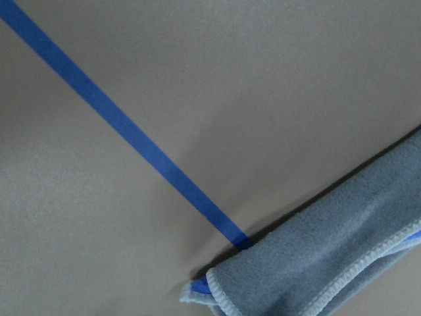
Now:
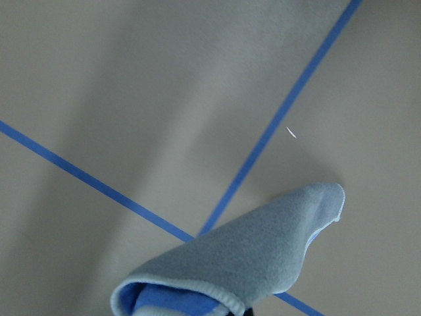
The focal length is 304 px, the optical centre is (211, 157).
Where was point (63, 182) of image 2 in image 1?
out of view
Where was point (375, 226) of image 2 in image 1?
[372, 73]
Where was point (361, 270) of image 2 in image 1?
[322, 153]
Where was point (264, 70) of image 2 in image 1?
out of view
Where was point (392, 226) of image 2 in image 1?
[400, 85]
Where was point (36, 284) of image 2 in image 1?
out of view
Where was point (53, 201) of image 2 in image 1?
out of view
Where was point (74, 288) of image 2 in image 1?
out of view
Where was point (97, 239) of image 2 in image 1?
out of view
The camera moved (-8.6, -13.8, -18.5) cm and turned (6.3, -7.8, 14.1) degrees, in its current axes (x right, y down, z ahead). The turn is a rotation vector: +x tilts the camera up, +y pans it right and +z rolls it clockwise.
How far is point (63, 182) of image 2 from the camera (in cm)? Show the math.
Same point in image 1: out of view, so can't triangulate
Estimated depth ≈ 33.1 cm
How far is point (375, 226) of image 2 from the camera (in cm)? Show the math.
Same point in image 1: (372, 73)
Lens distortion: small
With the camera's turn undone = (372, 73) rotated by (-6.3, 7.8, -14.1) degrees = (399, 59)
Disparity in y = 59 - 226 = -167 px
Pixels from centre = 59 - 157 = -98 px
Depth = (focal length * move down - pixels from centre * move ahead) / disparity = (304 * (-13.8) - (-98) * (-18.5)) / (-167) = (-4195.2 - 1813) / (-167) = -6008.2 / (-167) = 36.0 cm
